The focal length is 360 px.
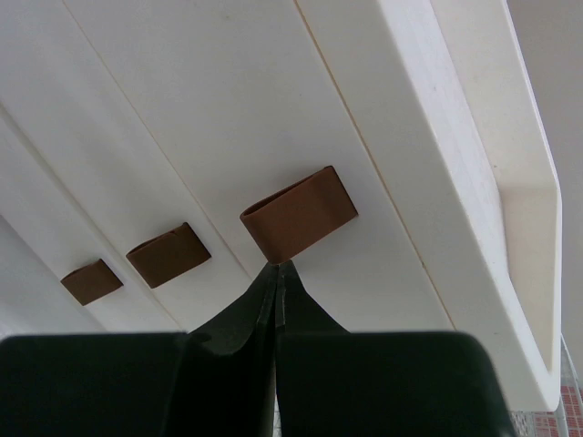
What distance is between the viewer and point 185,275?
0.599 ft

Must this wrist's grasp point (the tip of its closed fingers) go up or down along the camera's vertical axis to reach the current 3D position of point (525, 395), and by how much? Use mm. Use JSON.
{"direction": "down", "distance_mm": 53}

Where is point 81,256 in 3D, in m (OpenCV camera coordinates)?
(-0.124, 0.021, 0.209)

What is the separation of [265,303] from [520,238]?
0.204 metres

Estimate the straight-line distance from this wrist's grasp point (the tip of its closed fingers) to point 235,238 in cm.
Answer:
2.3

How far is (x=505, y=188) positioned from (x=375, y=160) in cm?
20.8

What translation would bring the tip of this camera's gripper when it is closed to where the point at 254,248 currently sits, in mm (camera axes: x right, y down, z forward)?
(-11, -7, 4)

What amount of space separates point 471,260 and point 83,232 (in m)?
0.189

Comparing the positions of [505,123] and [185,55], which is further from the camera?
[505,123]

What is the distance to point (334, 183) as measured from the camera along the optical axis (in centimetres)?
11.8

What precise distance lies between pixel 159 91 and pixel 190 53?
21mm

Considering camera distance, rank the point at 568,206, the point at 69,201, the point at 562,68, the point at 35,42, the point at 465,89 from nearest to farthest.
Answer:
the point at 35,42 → the point at 69,201 → the point at 465,89 → the point at 562,68 → the point at 568,206

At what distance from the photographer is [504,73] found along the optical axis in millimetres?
235

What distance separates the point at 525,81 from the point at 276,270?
221mm

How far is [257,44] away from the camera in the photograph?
0.105 meters

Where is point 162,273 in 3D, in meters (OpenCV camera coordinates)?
(-0.061, 0.025, 0.169)

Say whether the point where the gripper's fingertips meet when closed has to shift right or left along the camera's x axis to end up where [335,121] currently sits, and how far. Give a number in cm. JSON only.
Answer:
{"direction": "right", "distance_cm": 1.8}

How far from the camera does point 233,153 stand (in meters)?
0.129

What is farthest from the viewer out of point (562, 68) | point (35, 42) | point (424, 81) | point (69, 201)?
point (562, 68)

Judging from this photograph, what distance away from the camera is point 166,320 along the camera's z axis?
0.215 metres

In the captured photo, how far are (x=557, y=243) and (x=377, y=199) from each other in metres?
0.172

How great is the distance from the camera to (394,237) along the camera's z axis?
12.4 centimetres

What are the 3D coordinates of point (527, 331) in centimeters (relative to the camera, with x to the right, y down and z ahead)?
(9.2, 4.3, 13.9)

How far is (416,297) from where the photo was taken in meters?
0.135

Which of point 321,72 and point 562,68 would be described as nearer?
point 321,72

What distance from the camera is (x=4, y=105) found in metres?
0.163
